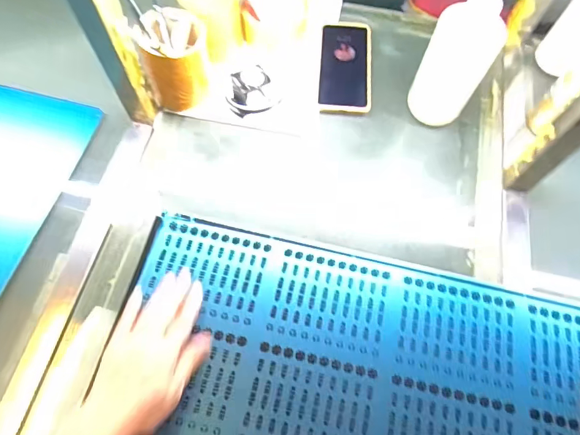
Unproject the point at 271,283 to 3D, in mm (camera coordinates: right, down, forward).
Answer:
(-21, 76, 455)

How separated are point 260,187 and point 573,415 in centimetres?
42.4

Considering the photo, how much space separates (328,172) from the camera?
1.740 feet

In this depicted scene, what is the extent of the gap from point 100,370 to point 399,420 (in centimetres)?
29.2

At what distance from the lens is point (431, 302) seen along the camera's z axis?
0.45 m

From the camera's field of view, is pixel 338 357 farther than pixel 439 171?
No

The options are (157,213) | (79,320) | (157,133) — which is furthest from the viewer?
(157,133)

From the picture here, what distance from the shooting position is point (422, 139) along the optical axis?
0.55m

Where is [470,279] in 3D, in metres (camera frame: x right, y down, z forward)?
(0.212, 0.072, 0.466)

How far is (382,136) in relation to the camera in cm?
55.3

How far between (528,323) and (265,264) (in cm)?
30.3

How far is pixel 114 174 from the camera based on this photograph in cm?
50.8

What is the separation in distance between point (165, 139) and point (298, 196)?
19.8 cm

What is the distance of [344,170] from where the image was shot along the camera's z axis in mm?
531

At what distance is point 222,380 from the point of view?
1.352 ft

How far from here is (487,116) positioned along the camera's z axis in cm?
56.6

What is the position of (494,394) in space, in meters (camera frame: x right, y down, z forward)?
(0.213, 0.184, 0.413)

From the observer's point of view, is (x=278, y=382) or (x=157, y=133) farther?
(x=157, y=133)

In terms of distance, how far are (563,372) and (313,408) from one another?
0.888 feet

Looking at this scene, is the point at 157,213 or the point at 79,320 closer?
the point at 79,320

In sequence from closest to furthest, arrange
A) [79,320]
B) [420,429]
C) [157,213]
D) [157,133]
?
[420,429] → [79,320] → [157,213] → [157,133]

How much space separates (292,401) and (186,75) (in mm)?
423

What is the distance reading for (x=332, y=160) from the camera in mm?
538
